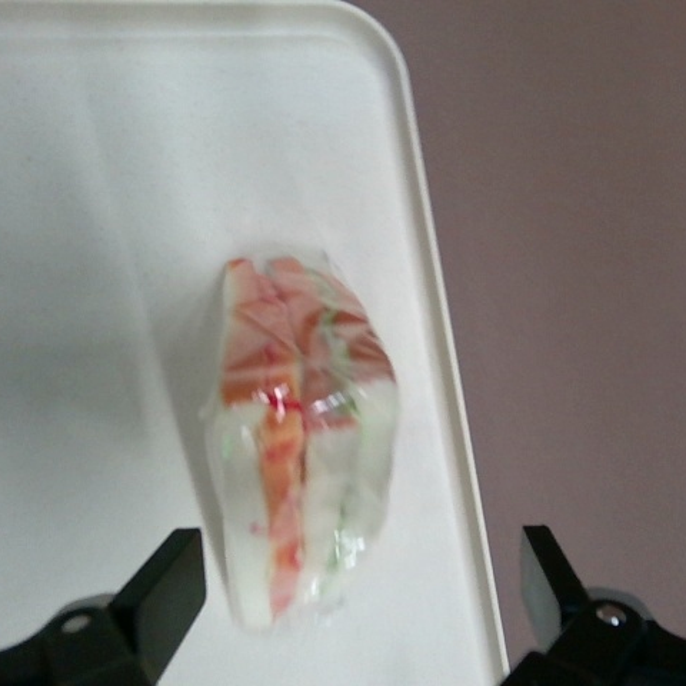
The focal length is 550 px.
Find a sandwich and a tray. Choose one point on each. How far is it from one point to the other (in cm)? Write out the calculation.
Sandwich: pixel (297, 430), depth ≈ 17.5 cm
Tray: pixel (69, 172), depth ≈ 21.0 cm
Offset in the image plane ≈ 13.3 cm
Depth offset = 21.0 − 17.5 = 3.5 cm
Straight-line distance = √(offset in the image plane² + depth offset²) = √(13.3² + 3.5²) = 13.8 cm
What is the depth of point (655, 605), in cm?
30.7
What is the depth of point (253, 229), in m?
0.233
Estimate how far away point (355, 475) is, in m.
0.190
